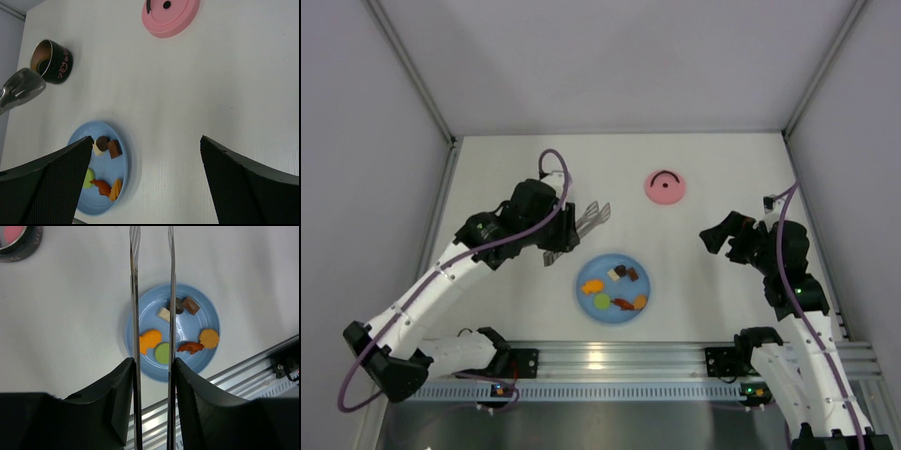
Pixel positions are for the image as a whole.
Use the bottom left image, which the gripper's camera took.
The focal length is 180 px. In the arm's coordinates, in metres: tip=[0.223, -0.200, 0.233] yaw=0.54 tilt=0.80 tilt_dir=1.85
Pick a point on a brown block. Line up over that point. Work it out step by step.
Brown block: at (190, 305)
Spot straight below the gripper: (126, 338)
Gap right in the picture ≈ 0.128 m
Gap up in the picture ≈ 0.062 m
Picture right, in the arm's axes = (cos(yaw), sin(yaw)) = (cos(0.54), sin(0.54)) = (0.858, 0.514)
Picture up, in the arm's axes = (-sin(yaw), cos(yaw)) = (-0.514, 0.858)
Move = gap right · picture right + gap up · picture up = 0.128 · (0.858, 0.514) + 0.062 · (-0.514, 0.858) = (0.078, 0.119) m
Target = tip + move = (0.223, -0.200) + (0.078, 0.119) = (0.301, -0.081) m
Distance to move = √(0.078² + 0.119²) = 0.142 m
Lined up to begin with (within 0.02 m)? 0.142 ≥ 0.02, so no
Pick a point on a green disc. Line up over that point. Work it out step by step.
Green disc: at (162, 352)
Spot straight below the gripper: (126, 338)
Gap right in the picture ≈ 0.074 m
Gap up in the picture ≈ -0.032 m
Picture right, in the arm's axes = (cos(yaw), sin(yaw)) = (cos(0.54), sin(0.54)) = (0.858, 0.514)
Picture up, in the arm's axes = (-sin(yaw), cos(yaw)) = (-0.514, 0.858)
Move = gap right · picture right + gap up · picture up = 0.074 · (0.858, 0.514) + (-0.032) · (-0.514, 0.858) = (0.080, 0.011) m
Target = tip + move = (0.223, -0.200) + (0.080, 0.011) = (0.303, -0.189) m
Distance to move = √(0.080² + 0.011²) = 0.081 m
Lined up to begin with (within 0.02 m)? 0.081 ≥ 0.02, so no
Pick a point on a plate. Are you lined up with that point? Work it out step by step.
Plate: at (210, 315)
Spot straight below the gripper: (126, 338)
Gap right in the picture ≈ 0.177 m
Gap up in the picture ≈ 0.042 m
Picture right, in the arm's axes = (cos(yaw), sin(yaw)) = (cos(0.54), sin(0.54)) = (0.858, 0.514)
Picture up, in the arm's axes = (-sin(yaw), cos(yaw)) = (-0.514, 0.858)
Move = gap right · picture right + gap up · picture up = 0.177 · (0.858, 0.514) + 0.042 · (-0.514, 0.858) = (0.130, 0.127) m
Target = tip + move = (0.223, -0.200) + (0.130, 0.127) = (0.353, -0.073) m
Distance to move = √(0.130² + 0.127²) = 0.182 m
Lined up (within 0.02 m)? 0.182 ≥ 0.02, so no
